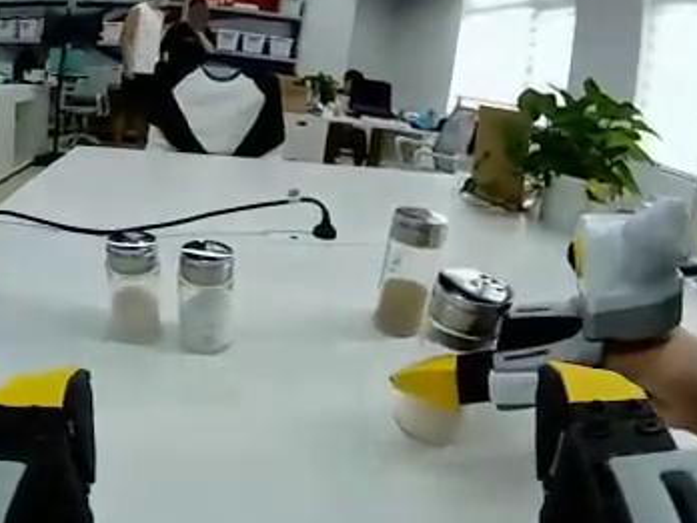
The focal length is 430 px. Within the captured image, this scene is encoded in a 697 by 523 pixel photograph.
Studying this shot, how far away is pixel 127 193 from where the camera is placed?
0.670 meters

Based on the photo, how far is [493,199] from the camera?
1024 mm

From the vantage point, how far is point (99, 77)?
389.9cm

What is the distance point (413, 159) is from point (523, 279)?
101.18 inches

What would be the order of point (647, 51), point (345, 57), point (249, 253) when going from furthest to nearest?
point (345, 57) → point (647, 51) → point (249, 253)

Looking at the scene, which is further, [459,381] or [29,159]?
[29,159]

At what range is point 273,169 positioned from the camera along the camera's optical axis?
104.6 cm

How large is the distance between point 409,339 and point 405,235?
0.357ft

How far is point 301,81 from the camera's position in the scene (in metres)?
3.017

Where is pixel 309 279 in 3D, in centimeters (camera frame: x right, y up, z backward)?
(-4.7, -2.2, -51.0)

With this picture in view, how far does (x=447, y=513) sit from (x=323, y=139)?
2.861 metres

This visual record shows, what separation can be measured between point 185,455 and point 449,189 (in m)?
1.071

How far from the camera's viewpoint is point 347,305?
46.5 centimetres

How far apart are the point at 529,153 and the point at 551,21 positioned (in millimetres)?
2687

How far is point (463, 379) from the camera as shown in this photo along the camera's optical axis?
0.231m

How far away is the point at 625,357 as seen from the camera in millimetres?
195

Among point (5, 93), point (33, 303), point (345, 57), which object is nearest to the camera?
point (33, 303)

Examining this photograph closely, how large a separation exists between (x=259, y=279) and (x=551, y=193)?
755 mm

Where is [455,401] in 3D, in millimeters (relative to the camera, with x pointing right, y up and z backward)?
(64, -85, -237)

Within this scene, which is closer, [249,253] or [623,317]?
[623,317]

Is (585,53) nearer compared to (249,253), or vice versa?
(249,253)

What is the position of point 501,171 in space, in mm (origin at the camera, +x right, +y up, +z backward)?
(387, 214, -990)

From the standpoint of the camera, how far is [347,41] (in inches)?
186.52
